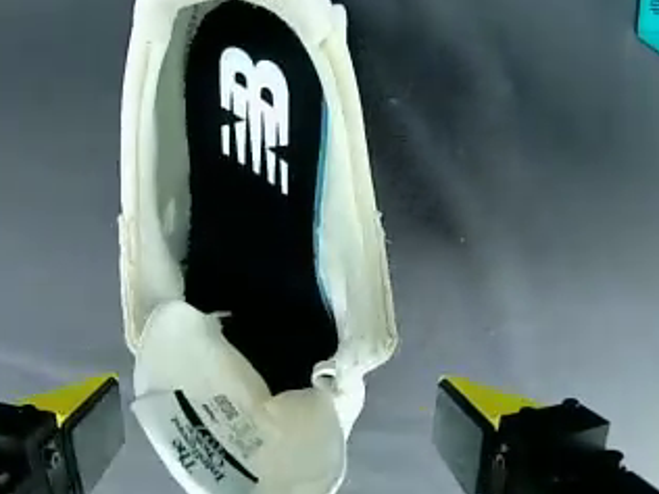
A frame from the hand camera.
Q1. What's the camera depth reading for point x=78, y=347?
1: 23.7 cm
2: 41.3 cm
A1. 1: 23.7 cm

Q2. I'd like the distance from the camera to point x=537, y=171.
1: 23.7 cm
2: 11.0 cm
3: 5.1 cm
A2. 1: 23.7 cm

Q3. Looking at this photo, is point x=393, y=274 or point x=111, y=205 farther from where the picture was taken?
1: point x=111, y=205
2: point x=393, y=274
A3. 2: point x=393, y=274

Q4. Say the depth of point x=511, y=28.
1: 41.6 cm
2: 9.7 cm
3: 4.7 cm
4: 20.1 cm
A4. 4: 20.1 cm

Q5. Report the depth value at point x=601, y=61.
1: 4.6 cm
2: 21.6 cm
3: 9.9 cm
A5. 2: 21.6 cm

